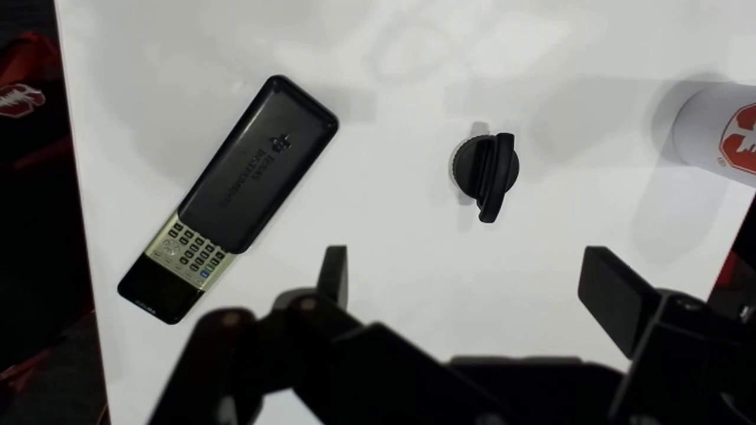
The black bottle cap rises 0.071 m from the table.
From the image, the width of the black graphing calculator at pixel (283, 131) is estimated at 0.084 m.
